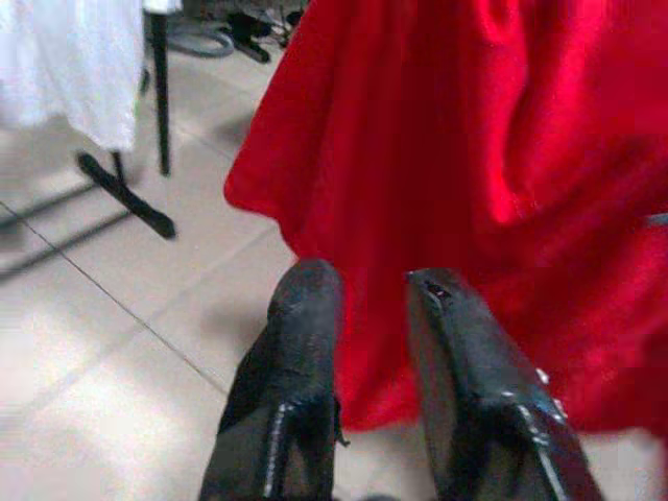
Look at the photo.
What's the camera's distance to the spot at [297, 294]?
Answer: I'd say 3.1 inches.
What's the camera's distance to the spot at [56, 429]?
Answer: I'd say 26.4 inches.
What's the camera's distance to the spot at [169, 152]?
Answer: I'd say 41.0 inches.
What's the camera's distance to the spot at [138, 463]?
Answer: I'd say 26.0 inches.
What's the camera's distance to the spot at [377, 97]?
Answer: I'd say 11.2 inches.
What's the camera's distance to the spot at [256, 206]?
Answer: I'd say 15.6 inches.
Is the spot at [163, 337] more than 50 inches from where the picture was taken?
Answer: no
